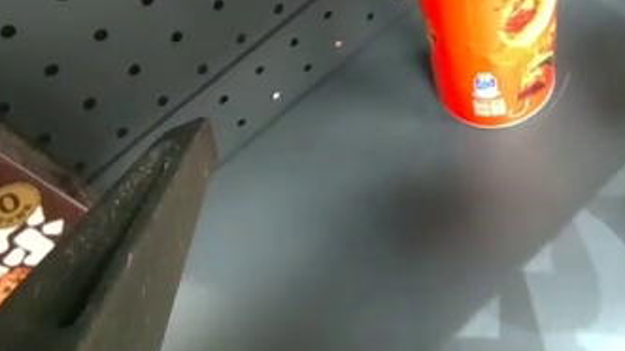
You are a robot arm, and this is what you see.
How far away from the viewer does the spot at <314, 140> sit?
Around 35.7 centimetres
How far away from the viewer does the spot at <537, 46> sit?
Around 27.6 centimetres
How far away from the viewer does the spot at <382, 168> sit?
Around 33.5 centimetres
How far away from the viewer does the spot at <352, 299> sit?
Around 30.5 centimetres
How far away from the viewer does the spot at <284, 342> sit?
Around 30.6 centimetres
